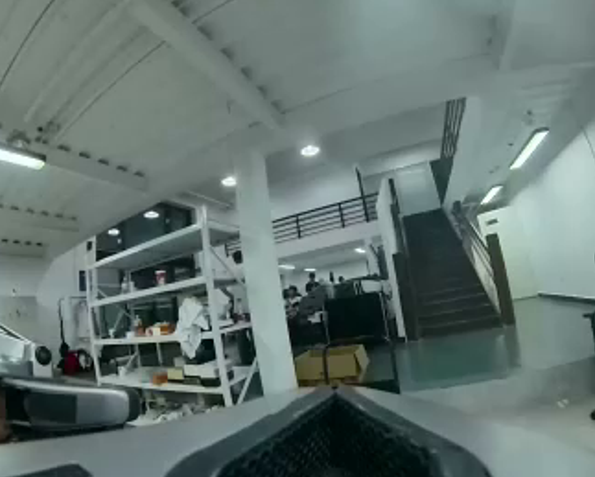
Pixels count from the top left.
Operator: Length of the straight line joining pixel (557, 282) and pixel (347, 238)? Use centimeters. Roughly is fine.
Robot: approx. 543 cm
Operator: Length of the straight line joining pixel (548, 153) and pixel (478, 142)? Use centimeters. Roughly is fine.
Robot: approx. 131 cm
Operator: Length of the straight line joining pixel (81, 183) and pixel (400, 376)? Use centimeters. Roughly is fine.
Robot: approx. 423 cm
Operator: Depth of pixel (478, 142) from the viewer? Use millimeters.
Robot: approx. 3066 mm
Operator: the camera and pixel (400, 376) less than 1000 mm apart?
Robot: no
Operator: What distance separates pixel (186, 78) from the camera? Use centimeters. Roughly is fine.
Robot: approx. 195 cm
